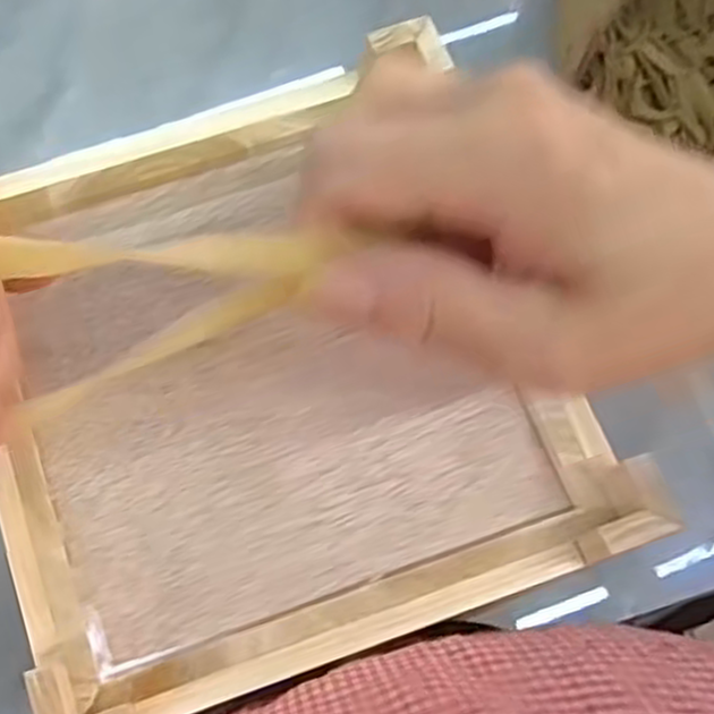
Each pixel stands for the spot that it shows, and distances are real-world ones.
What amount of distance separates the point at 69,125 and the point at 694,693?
72.1 cm

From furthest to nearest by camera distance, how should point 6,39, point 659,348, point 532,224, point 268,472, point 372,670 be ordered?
1. point 6,39
2. point 268,472
3. point 372,670
4. point 659,348
5. point 532,224

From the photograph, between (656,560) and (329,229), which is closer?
(329,229)

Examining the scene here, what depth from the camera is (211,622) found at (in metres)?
0.29

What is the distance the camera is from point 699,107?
84.6 centimetres

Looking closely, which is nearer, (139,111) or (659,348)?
(659,348)

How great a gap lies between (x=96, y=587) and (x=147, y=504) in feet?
0.11

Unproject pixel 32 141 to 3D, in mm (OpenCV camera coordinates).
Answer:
(-309, -206, 779)

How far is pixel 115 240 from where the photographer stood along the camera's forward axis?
334 mm

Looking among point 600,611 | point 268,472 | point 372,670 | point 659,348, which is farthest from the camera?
point 600,611

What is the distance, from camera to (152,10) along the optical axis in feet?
2.73

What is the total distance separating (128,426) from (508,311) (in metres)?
0.16

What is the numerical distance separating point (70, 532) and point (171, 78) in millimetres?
625

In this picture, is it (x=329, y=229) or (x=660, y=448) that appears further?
(x=660, y=448)

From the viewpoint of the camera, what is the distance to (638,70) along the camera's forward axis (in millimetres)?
832

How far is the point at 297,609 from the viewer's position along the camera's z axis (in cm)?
29.0

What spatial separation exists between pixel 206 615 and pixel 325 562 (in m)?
0.04

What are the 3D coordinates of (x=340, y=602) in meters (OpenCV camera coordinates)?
(-0.007, 0.082, 0.293)

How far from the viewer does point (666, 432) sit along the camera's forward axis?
82.7 centimetres

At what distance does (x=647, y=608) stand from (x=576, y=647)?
1.675 feet

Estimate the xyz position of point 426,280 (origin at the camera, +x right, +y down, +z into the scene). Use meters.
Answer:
(0.015, -0.018, 0.208)

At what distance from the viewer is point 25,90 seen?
0.79m

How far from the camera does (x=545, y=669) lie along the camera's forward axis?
0.874 feet
